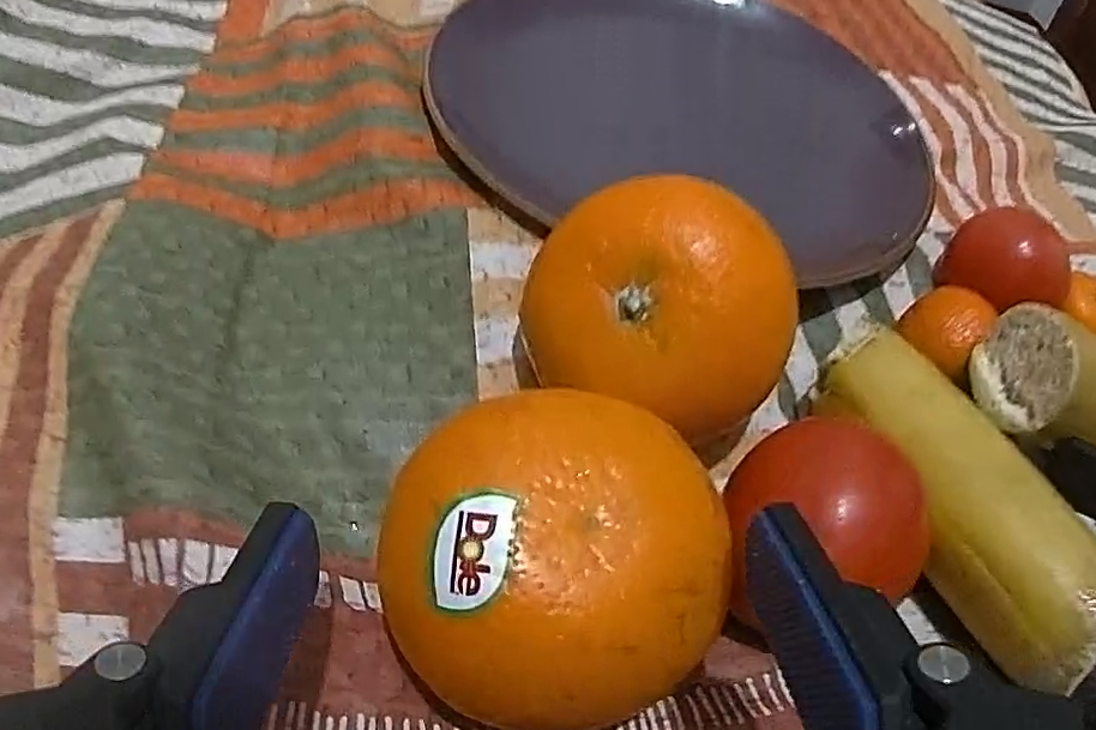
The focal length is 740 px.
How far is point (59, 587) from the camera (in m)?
0.131
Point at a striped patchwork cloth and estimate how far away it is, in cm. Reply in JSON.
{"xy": [102, 246], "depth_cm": 17.8}
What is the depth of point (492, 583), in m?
0.108
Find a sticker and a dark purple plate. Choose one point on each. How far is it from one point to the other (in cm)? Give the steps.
Sticker: pixel (475, 532), depth ≈ 11.1 cm
Dark purple plate: pixel (568, 83), depth ≈ 26.3 cm
Difference across the image ≈ 12.3 cm
Depth difference = 26.3 - 11.1 = 15.2 cm
Total distance = √(difference across the image² + depth difference²) = √(12.3² + 15.2²) = 19.6 cm
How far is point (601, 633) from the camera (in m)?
0.105
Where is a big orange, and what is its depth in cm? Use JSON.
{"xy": [555, 554], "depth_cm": 10.8}
